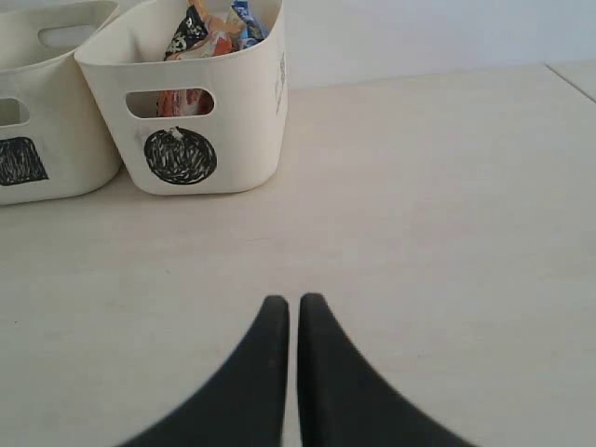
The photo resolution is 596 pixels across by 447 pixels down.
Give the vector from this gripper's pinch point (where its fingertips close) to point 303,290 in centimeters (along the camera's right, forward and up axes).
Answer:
(0.4, 23.7, -3.6)

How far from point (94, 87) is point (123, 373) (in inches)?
9.46

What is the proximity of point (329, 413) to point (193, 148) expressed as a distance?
0.39 meters

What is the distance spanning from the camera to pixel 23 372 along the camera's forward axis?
1.058ft

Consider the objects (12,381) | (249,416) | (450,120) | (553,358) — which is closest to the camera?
(249,416)

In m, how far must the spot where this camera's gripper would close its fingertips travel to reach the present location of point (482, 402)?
0.20

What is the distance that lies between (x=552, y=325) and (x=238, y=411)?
0.30m

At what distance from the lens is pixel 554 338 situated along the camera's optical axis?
0.30 m

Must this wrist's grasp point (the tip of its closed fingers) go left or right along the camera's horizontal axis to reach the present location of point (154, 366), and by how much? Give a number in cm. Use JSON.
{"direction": "left", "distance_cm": 9.8}

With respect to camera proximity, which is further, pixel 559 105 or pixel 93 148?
pixel 559 105

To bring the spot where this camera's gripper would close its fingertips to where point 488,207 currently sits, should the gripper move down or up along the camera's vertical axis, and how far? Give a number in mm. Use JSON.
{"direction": "up", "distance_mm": 27}

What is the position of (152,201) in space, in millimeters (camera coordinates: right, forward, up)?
(-152, 478, 1)

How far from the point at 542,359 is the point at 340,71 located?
478 millimetres

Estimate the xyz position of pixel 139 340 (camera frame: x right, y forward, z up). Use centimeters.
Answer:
(-11.5, 33.5, -10.0)

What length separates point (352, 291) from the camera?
1.150 feet

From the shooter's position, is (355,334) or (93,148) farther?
(93,148)

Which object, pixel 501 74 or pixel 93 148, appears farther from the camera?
pixel 501 74

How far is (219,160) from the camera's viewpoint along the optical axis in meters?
0.44

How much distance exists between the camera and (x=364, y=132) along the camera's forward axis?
549 millimetres

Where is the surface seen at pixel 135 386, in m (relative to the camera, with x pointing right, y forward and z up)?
(-0.107, 0.304, -0.121)

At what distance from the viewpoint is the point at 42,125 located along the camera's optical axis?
43.6 centimetres

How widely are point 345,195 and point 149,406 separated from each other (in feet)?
0.83

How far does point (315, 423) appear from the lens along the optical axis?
0.07m

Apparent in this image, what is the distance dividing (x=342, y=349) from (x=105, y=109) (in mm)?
390

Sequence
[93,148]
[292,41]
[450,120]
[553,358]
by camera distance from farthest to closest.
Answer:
[292,41] → [450,120] → [93,148] → [553,358]

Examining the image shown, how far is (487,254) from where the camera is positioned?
367 mm

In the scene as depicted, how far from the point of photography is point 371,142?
1.744ft
